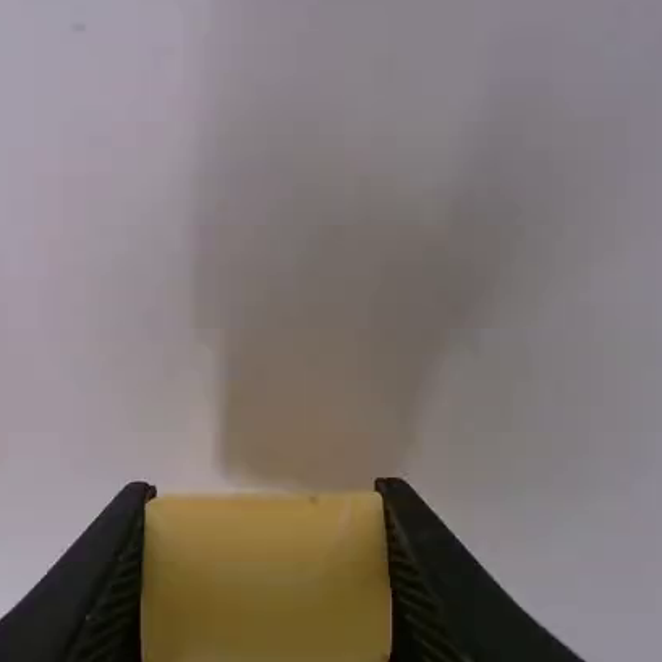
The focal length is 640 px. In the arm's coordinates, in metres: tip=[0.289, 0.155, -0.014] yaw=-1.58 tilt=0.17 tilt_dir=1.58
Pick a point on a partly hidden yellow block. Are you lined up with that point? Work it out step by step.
Partly hidden yellow block: pixel (264, 585)
Where the gripper would land: (273, 517)
Error right in the image ≈ 0.002 m
Error up in the image ≈ 0.004 m
Image right, in the arm's axes = (cos(yaw), sin(yaw)) = (cos(-1.58), sin(-1.58)) = (-0.009, -1.000)
Image up, in the arm's axes = (-sin(yaw), cos(yaw)) = (1.000, -0.009)
Move = error right × image right + error up × image up = 0.002 × (-0.009, -1.000) + 0.004 × (1.000, -0.009) = (0.004, -0.002) m
Goal = tip + move = (0.289, 0.155) + (0.004, -0.002) = (0.293, 0.153) m
Distance to move = √(0.004² + (-0.002)²) = 0.004 m
Lined up (within 0.02 m)? 0.004 < 0.02, so yes
